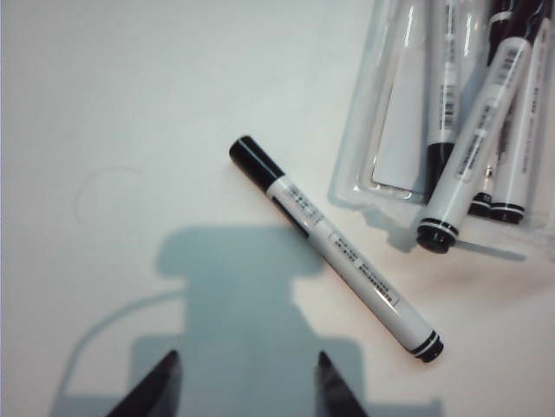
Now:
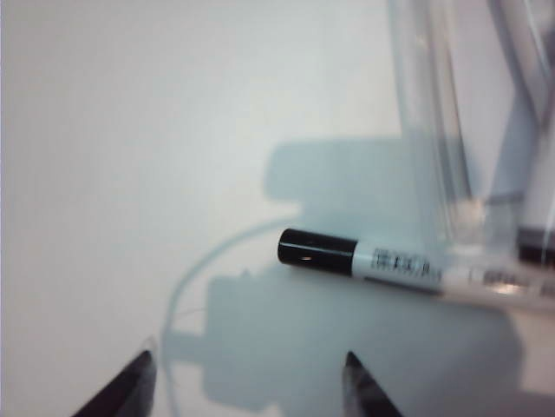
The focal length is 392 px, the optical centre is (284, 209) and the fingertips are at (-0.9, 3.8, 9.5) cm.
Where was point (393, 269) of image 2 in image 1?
[294, 202]
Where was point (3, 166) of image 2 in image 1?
out of view
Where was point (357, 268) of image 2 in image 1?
[273, 188]
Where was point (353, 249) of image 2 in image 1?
[279, 175]
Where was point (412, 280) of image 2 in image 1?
[300, 217]
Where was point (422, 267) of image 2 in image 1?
[311, 212]
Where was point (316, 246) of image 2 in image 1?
[259, 157]
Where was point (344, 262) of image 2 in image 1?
[267, 178]
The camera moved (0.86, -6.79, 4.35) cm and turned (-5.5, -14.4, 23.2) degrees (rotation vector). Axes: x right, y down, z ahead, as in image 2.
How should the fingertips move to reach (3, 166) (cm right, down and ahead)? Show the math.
Match in image 1: out of view, so can't triangulate
Estimated depth: about 23.9 cm
Right of the camera = (x - centre x) * depth / focal length = (3 - 284) * 23.9 / 392 = -17.1 cm
Down from the camera = (y - centre y) * depth / focal length = (166 - 209) * 23.9 / 392 = -2.6 cm
Offset = (right, down, depth) - fingertips = (-17.1, -2.6, 23.9) - (-0.9, 3.8, 9.5) = (-16.2, -6.4, 14.4) cm
Between the fingers? no
